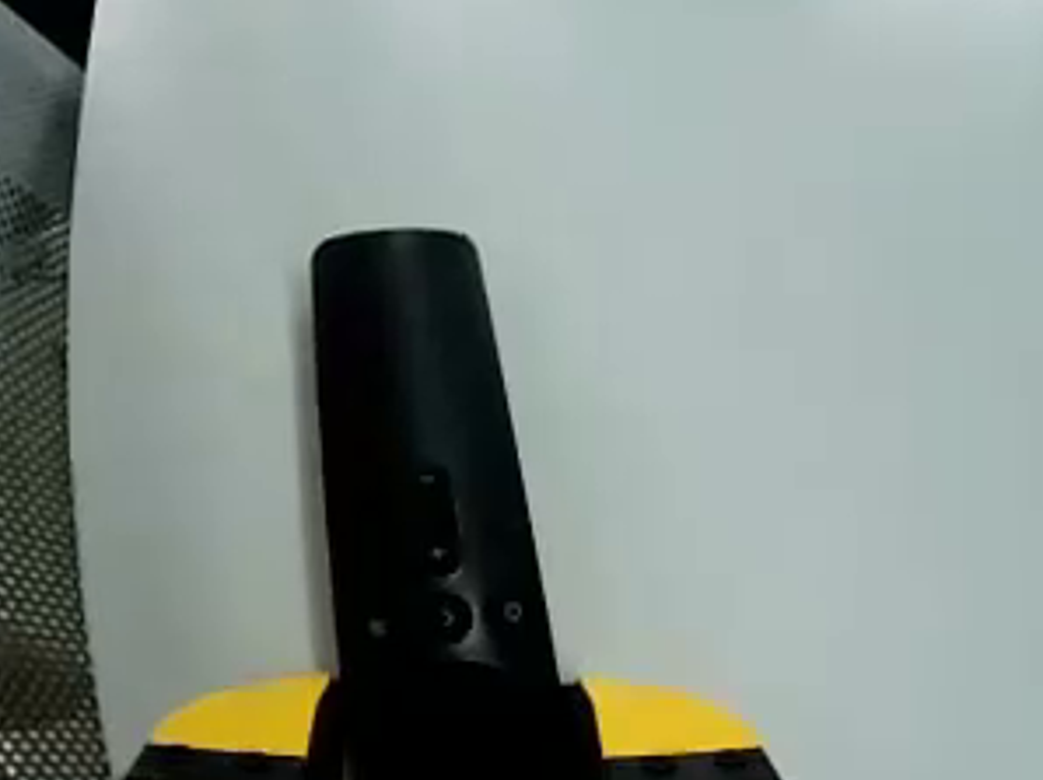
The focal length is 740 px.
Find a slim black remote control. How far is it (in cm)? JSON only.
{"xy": [456, 708], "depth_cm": 10.5}
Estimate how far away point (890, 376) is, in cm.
15.1
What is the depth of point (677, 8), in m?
0.22
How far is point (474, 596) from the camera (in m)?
0.12
